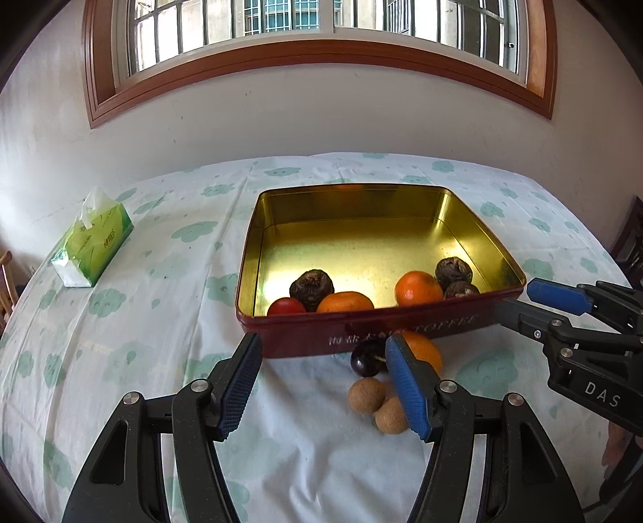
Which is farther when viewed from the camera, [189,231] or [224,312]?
[189,231]

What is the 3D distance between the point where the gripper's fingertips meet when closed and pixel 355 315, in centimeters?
2.7

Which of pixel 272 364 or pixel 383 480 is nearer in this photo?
pixel 383 480

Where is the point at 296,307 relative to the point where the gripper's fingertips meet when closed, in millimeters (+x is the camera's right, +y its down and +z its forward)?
(-19, -9, 49)

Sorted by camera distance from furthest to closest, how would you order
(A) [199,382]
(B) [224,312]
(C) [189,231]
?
(C) [189,231], (B) [224,312], (A) [199,382]

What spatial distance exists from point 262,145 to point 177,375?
0.595 metres

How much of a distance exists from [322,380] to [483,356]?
135 millimetres

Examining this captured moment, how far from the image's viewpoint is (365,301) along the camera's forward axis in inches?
6.76

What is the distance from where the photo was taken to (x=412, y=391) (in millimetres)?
77

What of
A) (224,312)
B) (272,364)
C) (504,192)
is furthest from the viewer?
(504,192)

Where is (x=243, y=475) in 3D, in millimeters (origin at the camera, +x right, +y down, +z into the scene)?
(-50, 129, 112)

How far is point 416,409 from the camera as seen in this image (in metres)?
0.070

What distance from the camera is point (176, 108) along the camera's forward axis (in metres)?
0.473

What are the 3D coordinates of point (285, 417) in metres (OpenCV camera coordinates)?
(-0.025, 0.097, 0.143)

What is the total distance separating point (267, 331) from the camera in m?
0.152

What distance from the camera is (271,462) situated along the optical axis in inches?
4.74

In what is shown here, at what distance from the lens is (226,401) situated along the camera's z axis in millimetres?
67

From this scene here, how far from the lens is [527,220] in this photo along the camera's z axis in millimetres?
332

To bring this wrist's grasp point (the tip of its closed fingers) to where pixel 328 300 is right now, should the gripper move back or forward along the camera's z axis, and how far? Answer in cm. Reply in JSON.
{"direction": "forward", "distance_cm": 4.5}

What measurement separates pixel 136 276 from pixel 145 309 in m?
0.067

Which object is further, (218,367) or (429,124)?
(429,124)

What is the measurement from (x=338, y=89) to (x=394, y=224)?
0.438 m

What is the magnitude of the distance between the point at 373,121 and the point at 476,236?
0.473 metres

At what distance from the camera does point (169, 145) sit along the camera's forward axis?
0.540 m

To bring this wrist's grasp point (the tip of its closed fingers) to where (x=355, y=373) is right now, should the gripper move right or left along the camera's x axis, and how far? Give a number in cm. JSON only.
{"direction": "right", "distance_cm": 2.2}

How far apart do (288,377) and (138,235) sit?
12.79 inches

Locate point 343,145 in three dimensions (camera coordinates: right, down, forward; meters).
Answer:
(0.054, -0.335, 0.593)
